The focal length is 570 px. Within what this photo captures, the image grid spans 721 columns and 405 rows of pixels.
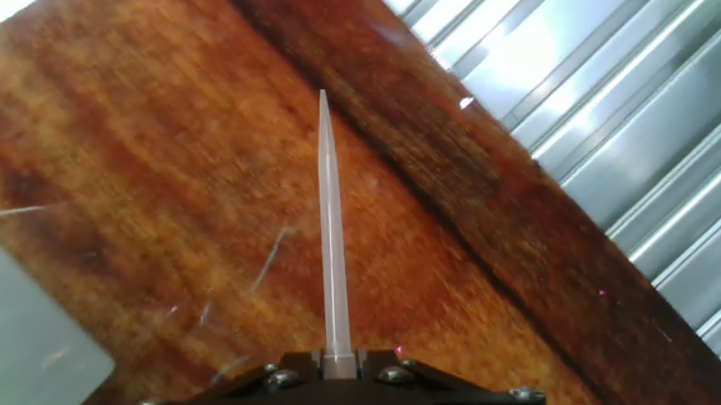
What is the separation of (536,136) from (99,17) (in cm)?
24.2

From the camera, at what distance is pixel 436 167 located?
0.313 metres

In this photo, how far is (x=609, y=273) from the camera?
0.319m

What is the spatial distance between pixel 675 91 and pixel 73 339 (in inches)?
13.63

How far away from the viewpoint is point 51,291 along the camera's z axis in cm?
31.4

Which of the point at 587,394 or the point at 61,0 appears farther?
the point at 587,394

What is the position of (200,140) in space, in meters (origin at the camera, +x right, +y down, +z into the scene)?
(-0.086, -0.033, 0.309)

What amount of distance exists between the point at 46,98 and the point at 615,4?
308mm

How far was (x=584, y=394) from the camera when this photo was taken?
32.3cm

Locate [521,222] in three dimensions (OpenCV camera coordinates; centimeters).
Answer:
(8.8, 1.1, 31.6)

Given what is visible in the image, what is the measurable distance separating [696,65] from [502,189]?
122 mm

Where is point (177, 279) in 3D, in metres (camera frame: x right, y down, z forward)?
(-0.101, 0.042, 0.315)

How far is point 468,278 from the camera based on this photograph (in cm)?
31.7

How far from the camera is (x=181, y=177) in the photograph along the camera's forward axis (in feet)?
1.019

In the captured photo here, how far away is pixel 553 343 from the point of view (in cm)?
32.1

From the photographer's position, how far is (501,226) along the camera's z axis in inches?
12.42

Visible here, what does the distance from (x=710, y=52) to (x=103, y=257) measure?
1.133 ft

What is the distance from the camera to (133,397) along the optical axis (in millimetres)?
321

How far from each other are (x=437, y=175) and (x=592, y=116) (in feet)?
0.293
